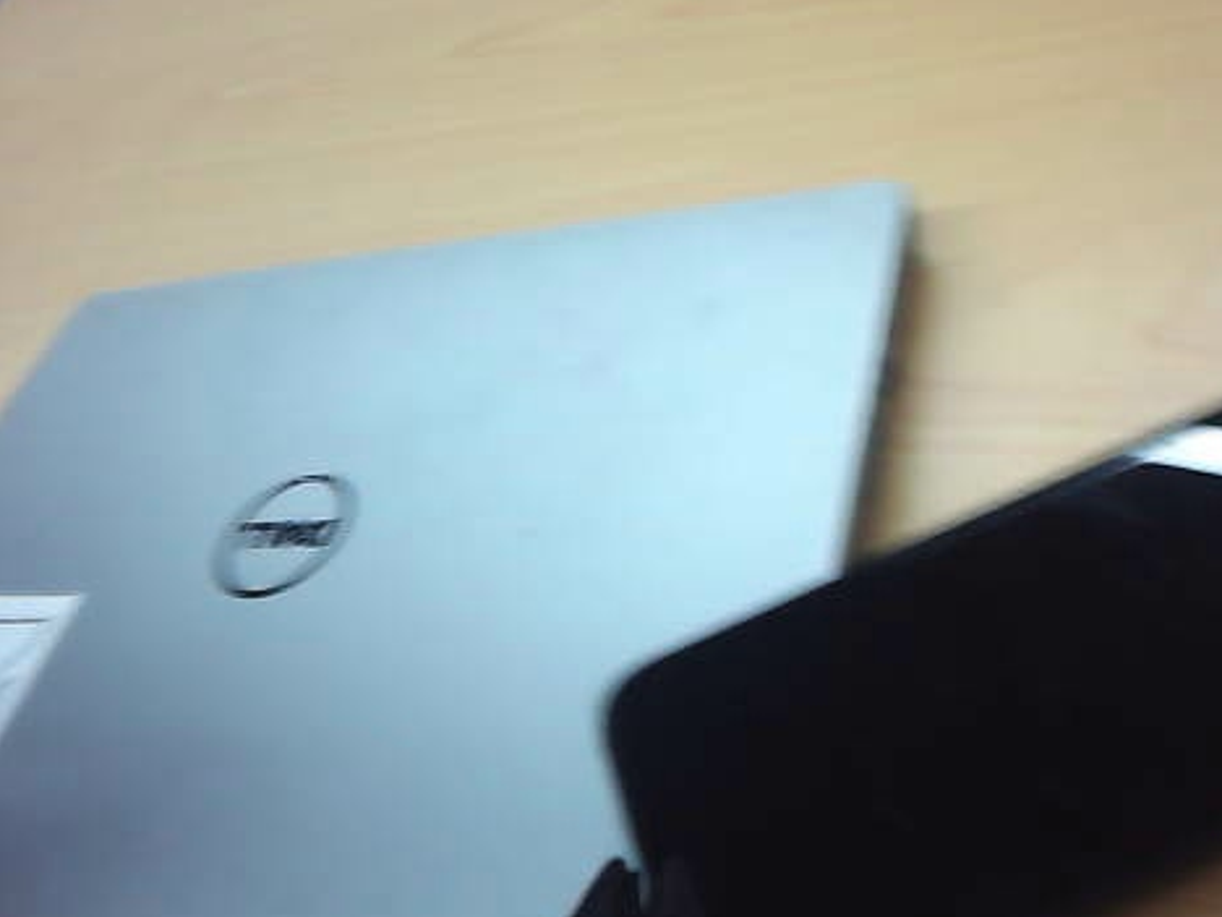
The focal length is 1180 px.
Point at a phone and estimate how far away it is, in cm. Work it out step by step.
Position in the image: (1087, 714)
Endpoints: (981, 515), (1153, 878)
Size in pixels = sqrt((1153 - 981)**2 + (878 - 515)**2) = 402 px
Real size ~ 7.6 cm
Distance from the camera = focal length * real size / size in pixels = 1180 * 7.6 / 402 = 22.3 cm
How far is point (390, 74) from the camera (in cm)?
53.5
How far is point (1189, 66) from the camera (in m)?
0.35
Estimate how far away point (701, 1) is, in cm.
48.2
